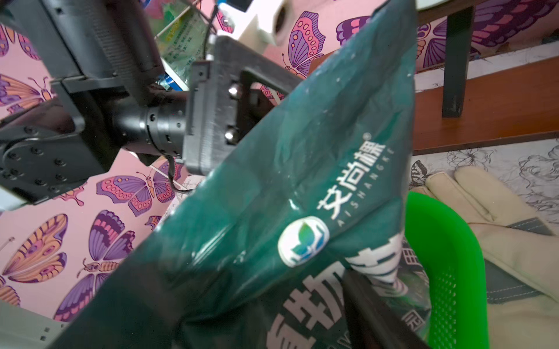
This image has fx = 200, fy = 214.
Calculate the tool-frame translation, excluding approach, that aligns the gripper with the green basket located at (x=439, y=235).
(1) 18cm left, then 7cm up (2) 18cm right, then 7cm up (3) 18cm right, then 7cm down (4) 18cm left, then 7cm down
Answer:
3
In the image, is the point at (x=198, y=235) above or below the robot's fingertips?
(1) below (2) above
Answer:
2
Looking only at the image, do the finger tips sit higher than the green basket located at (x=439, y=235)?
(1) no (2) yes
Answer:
1
